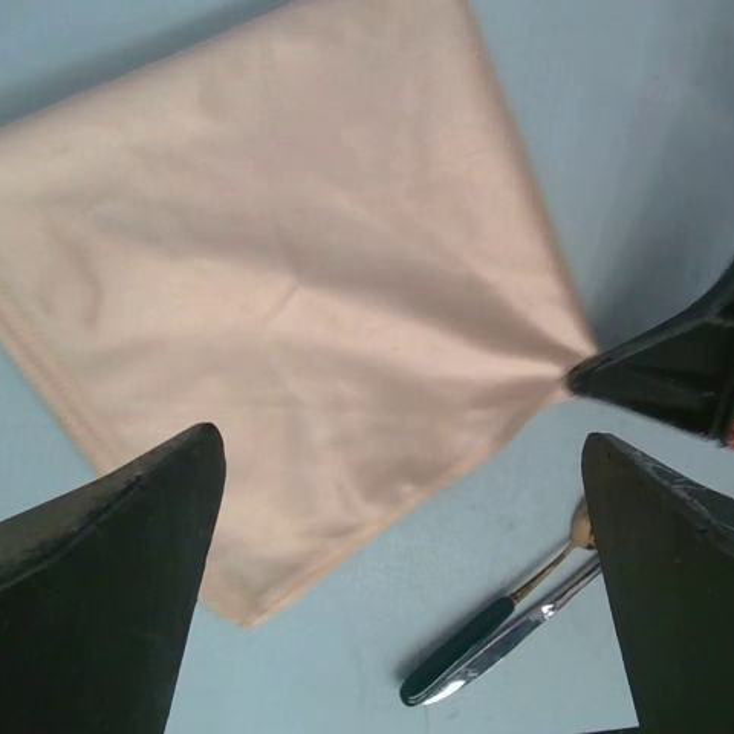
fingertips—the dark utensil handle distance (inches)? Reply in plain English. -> From the end effector fingertips to the dark utensil handle it is 10.9 inches.
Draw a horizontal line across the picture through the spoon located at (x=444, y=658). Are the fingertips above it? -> Yes.
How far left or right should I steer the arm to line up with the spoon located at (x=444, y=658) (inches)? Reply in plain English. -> With respect to the gripper tips, the lateral displacement of the spoon located at (x=444, y=658) is 1.0 inches to the right.
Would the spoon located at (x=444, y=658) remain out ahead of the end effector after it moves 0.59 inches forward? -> Yes
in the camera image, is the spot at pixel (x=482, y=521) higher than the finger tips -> No.
